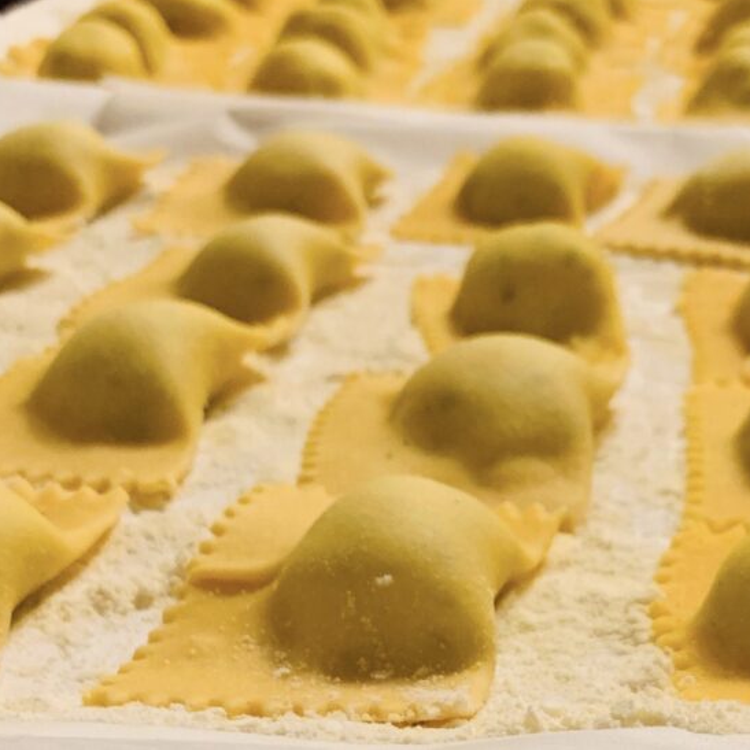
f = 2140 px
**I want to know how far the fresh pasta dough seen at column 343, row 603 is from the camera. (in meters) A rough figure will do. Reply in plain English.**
The distance between the lens and the fresh pasta dough seen at column 343, row 603 is 0.29 m.

